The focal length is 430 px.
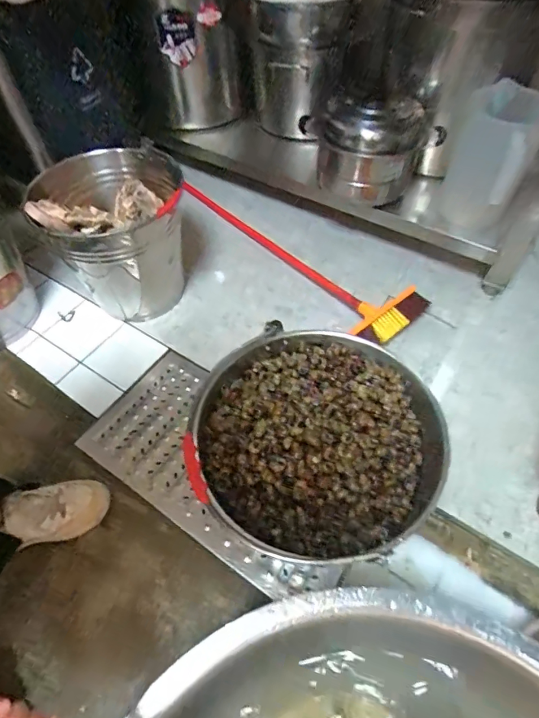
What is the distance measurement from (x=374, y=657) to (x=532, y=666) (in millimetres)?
194

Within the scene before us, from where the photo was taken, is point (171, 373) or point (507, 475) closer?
point (507, 475)

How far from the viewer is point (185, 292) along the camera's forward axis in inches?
43.52

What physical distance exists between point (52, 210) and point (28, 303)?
302 mm

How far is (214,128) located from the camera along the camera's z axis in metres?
1.29

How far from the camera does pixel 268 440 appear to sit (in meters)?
0.56

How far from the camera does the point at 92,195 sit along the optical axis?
933 millimetres

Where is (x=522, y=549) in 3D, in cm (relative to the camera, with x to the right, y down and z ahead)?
(44.0, 33.2, 74.2)

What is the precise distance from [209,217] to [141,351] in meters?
0.48

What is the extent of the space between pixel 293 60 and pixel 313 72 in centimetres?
5.6

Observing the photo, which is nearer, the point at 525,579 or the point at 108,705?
the point at 108,705

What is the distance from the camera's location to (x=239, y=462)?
548 millimetres

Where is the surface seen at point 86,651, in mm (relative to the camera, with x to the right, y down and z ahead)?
(-287, 457, 666)

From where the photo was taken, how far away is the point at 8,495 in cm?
70.3

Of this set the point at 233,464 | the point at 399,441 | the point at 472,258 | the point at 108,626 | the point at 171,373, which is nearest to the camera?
the point at 233,464

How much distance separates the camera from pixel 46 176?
96.8cm

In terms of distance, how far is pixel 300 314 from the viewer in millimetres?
1107

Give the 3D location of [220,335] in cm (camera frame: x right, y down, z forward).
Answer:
(-11.5, -5.7, 100.4)

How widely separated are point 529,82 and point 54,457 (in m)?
1.23

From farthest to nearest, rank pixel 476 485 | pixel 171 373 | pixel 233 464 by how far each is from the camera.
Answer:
pixel 171 373
pixel 476 485
pixel 233 464

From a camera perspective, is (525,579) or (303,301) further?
(303,301)

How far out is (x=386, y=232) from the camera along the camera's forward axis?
1107mm

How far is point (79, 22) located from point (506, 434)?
136.1 cm
